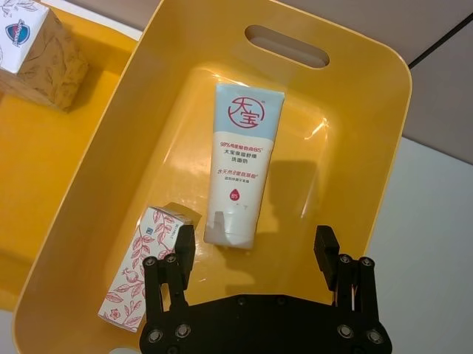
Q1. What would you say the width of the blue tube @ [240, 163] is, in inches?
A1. roughly 2.0in

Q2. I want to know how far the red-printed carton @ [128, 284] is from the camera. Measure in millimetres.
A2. roughly 230mm

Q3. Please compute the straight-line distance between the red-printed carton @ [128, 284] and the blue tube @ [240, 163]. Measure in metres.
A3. roughly 0.135m

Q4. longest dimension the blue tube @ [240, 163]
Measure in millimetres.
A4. roughly 142mm

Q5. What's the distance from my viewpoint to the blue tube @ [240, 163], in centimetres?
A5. roughly 25.4cm

